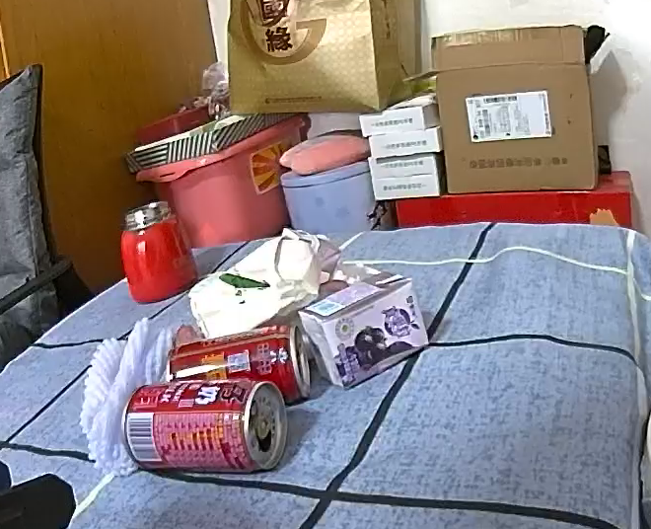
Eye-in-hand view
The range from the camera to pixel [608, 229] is 58.4 cm.
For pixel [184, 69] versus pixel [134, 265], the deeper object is pixel [184, 69].
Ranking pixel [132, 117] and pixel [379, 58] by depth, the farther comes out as pixel [132, 117].
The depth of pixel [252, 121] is 110.3 cm.
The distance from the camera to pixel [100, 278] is 105.7 cm.
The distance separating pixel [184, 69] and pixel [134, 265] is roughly 73.0 cm.
